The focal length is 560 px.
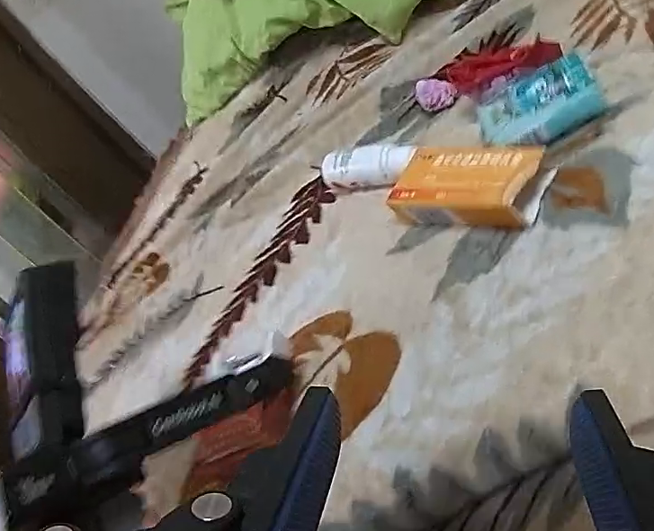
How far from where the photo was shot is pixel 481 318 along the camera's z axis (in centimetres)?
26.0

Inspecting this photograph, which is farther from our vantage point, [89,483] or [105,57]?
[105,57]

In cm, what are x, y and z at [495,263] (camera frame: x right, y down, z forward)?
(8.7, -0.1, 27.8)

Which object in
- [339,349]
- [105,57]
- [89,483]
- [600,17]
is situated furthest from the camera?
[105,57]

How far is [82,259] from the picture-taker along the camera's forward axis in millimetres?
1135

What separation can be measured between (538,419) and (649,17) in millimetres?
303

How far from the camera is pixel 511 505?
0.606 ft

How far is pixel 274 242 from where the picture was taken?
0.46m

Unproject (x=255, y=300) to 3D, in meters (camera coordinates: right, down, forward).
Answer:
(-0.055, 0.027, 0.423)

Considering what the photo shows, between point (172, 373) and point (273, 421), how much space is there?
16.4 cm

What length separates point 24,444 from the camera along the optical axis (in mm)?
204

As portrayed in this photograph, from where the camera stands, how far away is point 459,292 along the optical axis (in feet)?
0.93

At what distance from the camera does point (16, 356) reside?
0.22 m

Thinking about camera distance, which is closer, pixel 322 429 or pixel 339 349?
pixel 322 429

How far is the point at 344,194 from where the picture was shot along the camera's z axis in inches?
17.07

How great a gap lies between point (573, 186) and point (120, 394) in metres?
0.43

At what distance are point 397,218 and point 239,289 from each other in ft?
0.49
